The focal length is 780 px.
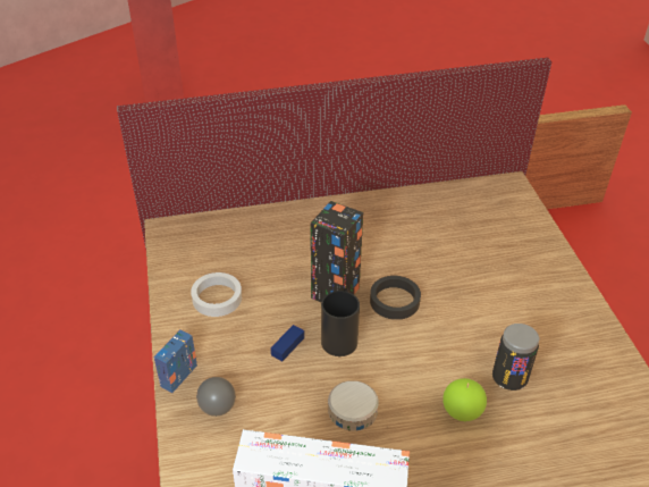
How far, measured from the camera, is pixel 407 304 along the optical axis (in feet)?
4.867

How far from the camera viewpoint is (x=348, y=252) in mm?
1424

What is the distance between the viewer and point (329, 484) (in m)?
0.894

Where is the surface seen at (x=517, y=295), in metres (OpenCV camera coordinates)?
(0.378, 0.102, 1.537)

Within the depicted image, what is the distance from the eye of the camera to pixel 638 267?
9.015 feet

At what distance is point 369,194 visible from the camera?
1.772 metres

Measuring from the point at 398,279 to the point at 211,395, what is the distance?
1.509 ft

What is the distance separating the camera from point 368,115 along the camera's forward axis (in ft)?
5.403

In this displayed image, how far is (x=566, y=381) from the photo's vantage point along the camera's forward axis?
1380mm

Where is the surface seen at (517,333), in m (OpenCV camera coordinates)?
(0.323, 0.150, 1.312)

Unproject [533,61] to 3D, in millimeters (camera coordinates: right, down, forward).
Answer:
(433, -375, 1656)

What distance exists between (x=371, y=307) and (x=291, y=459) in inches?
24.57

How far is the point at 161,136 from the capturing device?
1576mm

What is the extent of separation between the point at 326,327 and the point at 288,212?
41.4 centimetres

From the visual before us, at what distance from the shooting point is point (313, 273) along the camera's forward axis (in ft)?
4.841

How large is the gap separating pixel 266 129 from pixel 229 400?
0.598 metres

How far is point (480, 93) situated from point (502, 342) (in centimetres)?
59.5
